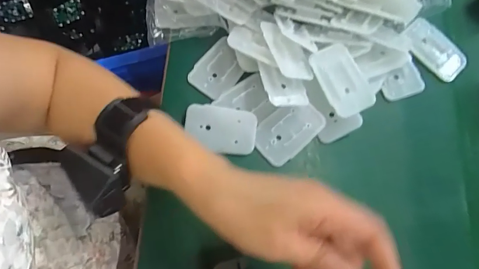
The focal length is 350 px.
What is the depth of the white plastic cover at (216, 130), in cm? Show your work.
Opposite edges: (184, 123), (255, 137)
Physical span ≈ 7.1 cm
Span in the image = sqrt((255 - 184)^2 + (137 - 123)^2) = 72 px
Depth = focal length * physical span / span in the image = 350 * 7.1 / 72 = 34.5 cm
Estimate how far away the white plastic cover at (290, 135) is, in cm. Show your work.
Opposite edges: (260, 154), (314, 107)
Physical span ≈ 6.9 cm
Span in the image = sqrt((314 - 260)^2 + (154 - 107)^2) = 72 px
Depth = focal length * physical span / span in the image = 350 * 6.9 / 72 = 33.5 cm
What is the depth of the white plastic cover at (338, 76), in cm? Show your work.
Opposite edges: (322, 49), (360, 113)
Physical span ≈ 7.1 cm
Span in the image = sqrt((360 - 322)^2 + (113 - 49)^2) = 74 px
Depth = focal length * physical span / span in the image = 350 * 7.1 / 74 = 33.6 cm
